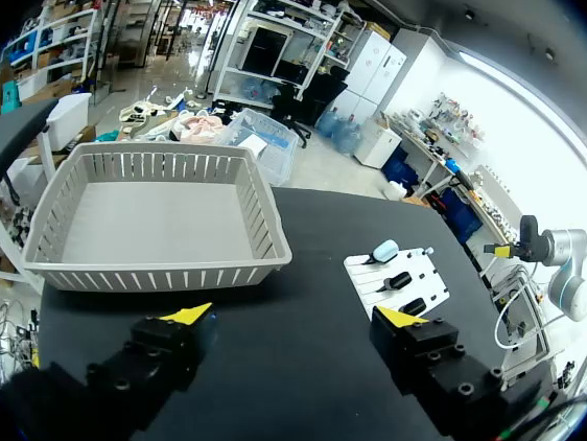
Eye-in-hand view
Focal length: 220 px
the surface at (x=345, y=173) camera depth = 2.50 meters
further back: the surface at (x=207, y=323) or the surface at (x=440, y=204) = the surface at (x=440, y=204)
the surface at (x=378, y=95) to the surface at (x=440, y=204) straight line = 1.99 meters
